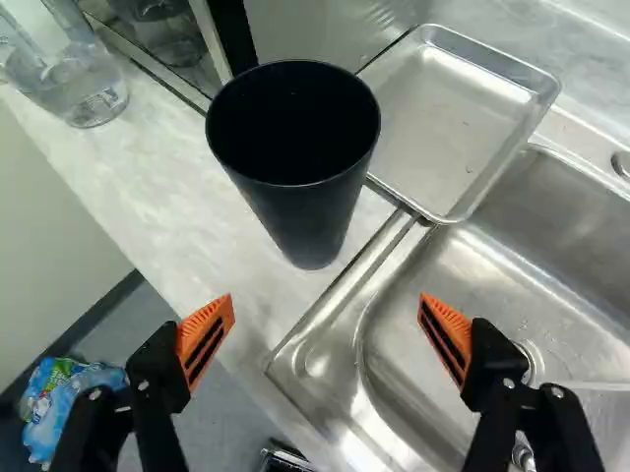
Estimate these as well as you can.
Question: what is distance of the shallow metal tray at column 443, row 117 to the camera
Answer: 329 millimeters.

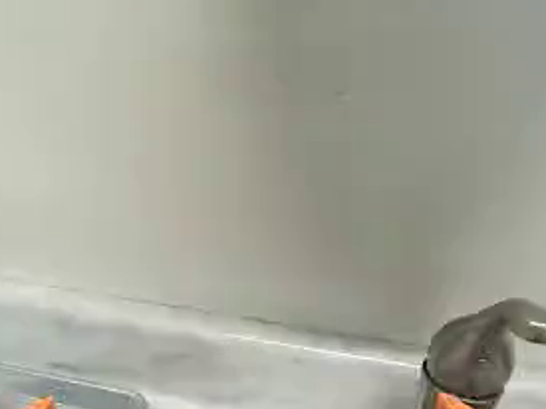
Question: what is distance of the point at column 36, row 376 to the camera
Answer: 442 millimeters.

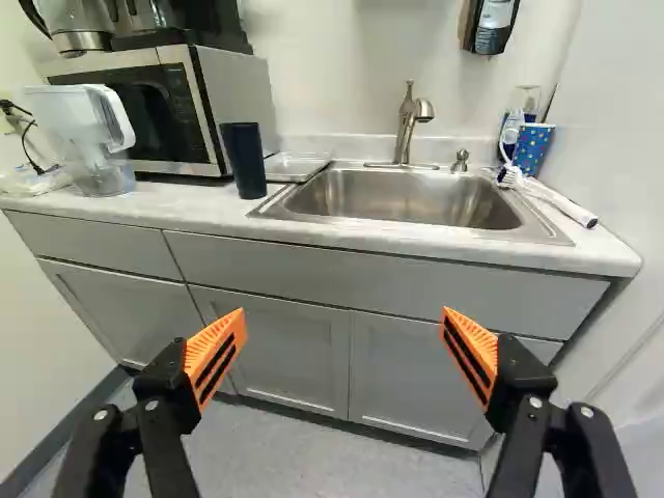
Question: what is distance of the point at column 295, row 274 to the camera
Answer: 531 millimeters.

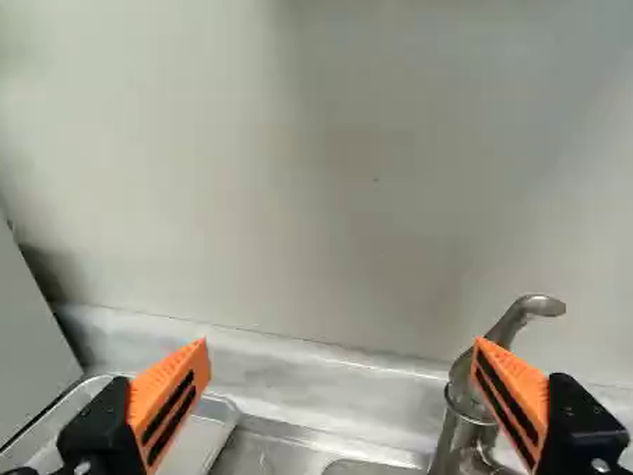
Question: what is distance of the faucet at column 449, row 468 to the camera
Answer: 245 millimeters.

